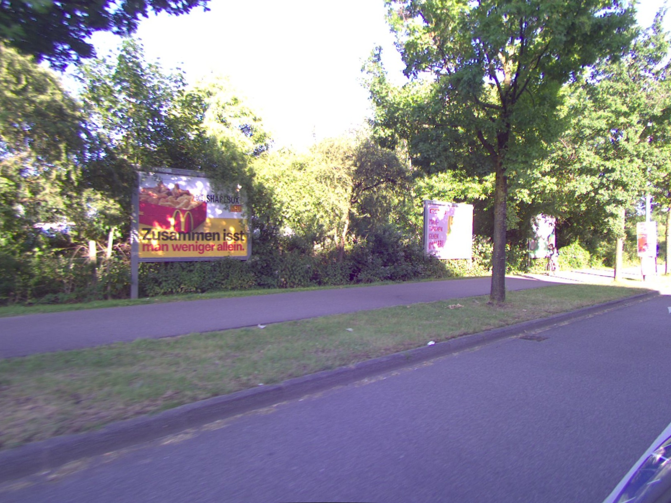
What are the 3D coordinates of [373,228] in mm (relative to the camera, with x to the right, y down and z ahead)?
(1590, -926, 17549)

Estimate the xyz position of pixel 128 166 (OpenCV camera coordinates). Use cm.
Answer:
(-591, -234, 1180)

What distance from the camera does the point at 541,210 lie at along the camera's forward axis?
82.2ft

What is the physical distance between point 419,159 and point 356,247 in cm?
790

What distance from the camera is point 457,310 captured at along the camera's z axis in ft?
29.7

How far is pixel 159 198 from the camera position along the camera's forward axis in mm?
12810

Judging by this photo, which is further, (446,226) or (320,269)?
(446,226)

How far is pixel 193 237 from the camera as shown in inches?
528

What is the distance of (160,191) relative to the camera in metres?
12.8

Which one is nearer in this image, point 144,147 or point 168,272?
point 144,147

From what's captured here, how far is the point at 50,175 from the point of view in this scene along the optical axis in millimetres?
9486

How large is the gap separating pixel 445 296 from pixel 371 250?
790 centimetres

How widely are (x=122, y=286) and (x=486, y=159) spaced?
1166 centimetres

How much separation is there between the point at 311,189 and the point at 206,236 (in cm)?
383

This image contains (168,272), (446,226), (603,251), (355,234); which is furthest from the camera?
(603,251)

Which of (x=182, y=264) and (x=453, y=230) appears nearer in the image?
(x=182, y=264)

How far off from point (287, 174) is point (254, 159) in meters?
2.02

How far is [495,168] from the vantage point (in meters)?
10.8

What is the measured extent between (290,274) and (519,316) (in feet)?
27.3

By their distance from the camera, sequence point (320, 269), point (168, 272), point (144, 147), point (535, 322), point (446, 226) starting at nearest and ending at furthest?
point (535, 322) < point (144, 147) < point (168, 272) < point (320, 269) < point (446, 226)

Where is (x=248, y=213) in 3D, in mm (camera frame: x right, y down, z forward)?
(-2969, -1256, 14168)

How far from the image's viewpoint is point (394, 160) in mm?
15326

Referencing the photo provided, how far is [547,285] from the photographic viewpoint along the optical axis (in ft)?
49.4
